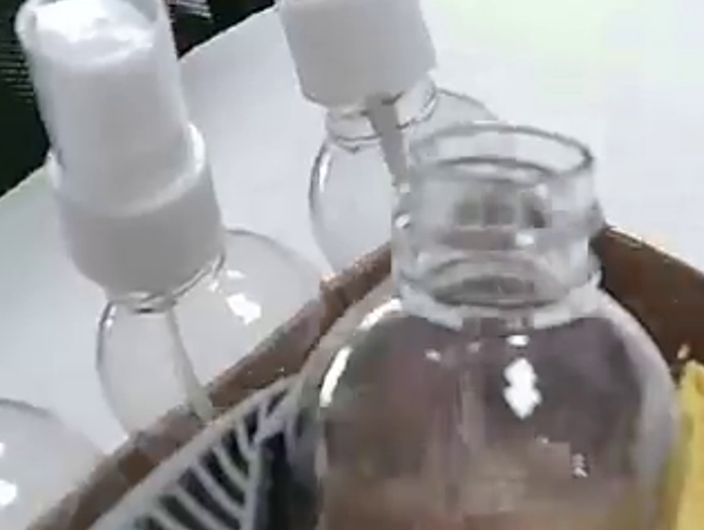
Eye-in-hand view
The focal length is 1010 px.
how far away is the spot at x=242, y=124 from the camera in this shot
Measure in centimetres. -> About 44.9cm
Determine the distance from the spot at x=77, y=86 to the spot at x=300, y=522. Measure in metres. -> About 0.068m
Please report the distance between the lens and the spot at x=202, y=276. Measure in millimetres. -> About 166mm
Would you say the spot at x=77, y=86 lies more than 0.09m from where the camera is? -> Yes
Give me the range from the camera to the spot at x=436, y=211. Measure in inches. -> About 4.2in
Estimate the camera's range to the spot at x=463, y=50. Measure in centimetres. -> About 42.6cm
